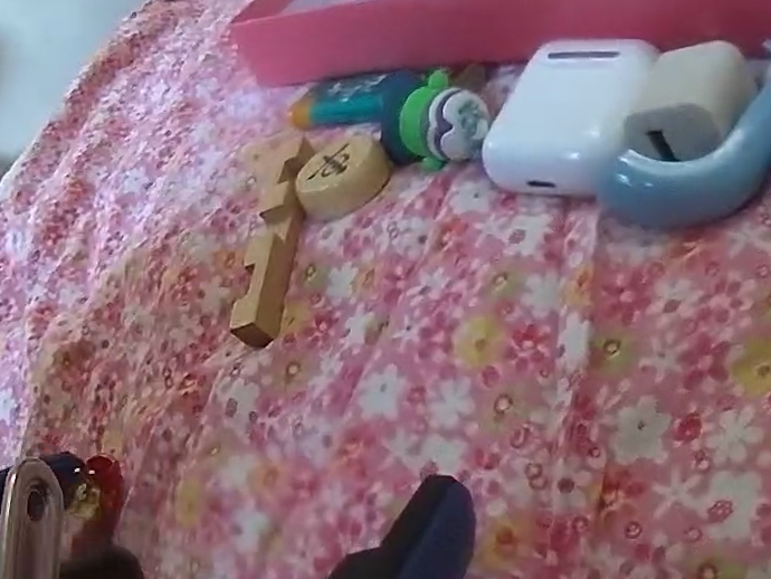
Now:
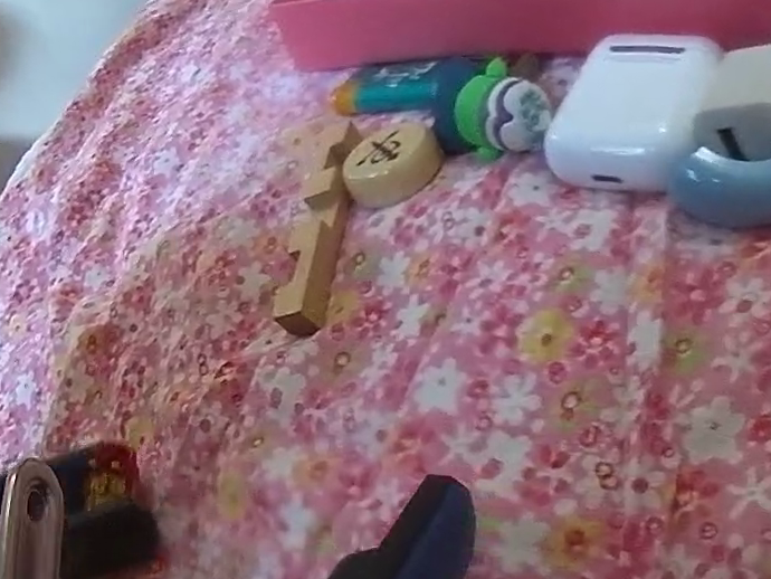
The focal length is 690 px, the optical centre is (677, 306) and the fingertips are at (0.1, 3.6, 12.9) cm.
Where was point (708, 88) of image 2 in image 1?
[641, 91]
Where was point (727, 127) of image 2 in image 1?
[657, 129]
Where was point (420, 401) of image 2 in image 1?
[364, 407]
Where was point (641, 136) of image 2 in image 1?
[574, 141]
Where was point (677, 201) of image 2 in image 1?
[608, 205]
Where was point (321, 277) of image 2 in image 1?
[275, 290]
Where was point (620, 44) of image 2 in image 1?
[558, 50]
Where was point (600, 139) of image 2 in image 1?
[534, 145]
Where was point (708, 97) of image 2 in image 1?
[640, 100]
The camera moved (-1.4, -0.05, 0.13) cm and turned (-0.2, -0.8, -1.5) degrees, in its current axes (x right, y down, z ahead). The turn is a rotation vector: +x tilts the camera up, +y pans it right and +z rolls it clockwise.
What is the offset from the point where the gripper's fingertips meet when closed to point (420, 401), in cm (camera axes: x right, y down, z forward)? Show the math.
Same point in image 1: (364, 407)
Lens distortion: too large to triangulate
Depth by eye ≈ 15.1 cm
Right of the camera ≈ -6.0 cm
Down from the camera ≈ 2.2 cm
Offset = (right, down, depth) - fingertips = (-6.0, 2.2, 15.1) - (0.1, 3.6, 12.9) = (-6.1, -1.4, 2.2) cm
Between the fingers? no
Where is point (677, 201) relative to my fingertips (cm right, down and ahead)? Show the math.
Same point in image 1: (608, 205)
Lens distortion: small
With the camera's turn undone = (608, 205) rotated by (0.2, 0.8, 1.5) degrees = (620, 201)
Shift in x = 620 - 677 = -57 px
Pixels from centre = 620 - 677 = -57 px
Depth = (focal length · move right - pixels from centre · move ahead) / shift = (690 · (-1.4) - (-57) · 0.13) / (-57) = (-966 - (-7.41)) / (-57) = -958.59 / (-57) = 16.8 cm
Right of the camera = (x - centre x) · depth / focal length = (677 - 677) · 16.8 / 690 = 0.0 cm
Down from the camera = (y - centre y) · depth / focal length = (201 - 306) · 16.8 / 690 = -2.6 cm
Offset = (right, down, depth) - fingertips = (0.0, -2.6, 16.8) - (0.1, 3.6, 12.9) = (-0.1, -6.2, 3.9) cm
Between the fingers? no
